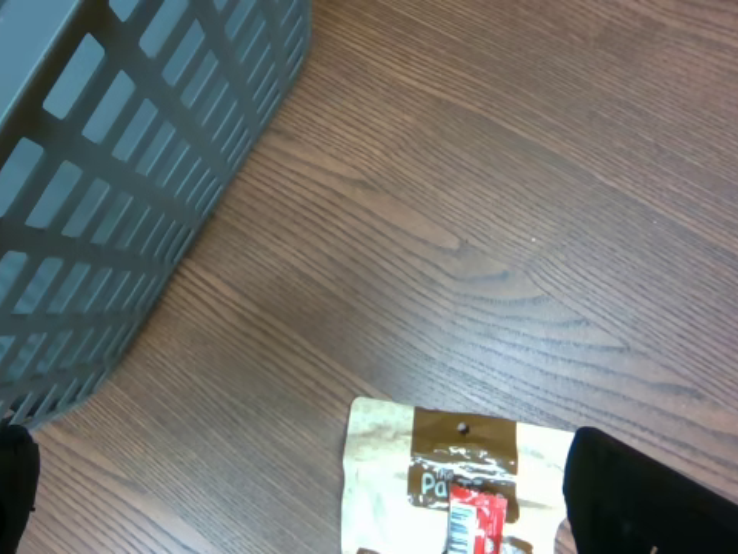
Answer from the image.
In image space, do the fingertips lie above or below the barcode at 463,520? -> above
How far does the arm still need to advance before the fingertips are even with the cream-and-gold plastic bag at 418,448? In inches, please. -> 7.2
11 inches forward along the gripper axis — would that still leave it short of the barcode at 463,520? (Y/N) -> N
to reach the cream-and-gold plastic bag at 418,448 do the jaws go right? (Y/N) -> Y
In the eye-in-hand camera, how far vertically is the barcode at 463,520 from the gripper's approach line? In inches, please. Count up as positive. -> -7.9
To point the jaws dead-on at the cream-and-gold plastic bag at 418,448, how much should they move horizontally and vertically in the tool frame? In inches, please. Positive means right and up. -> (3.3, -7.1)
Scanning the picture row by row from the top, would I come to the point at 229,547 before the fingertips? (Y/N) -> N
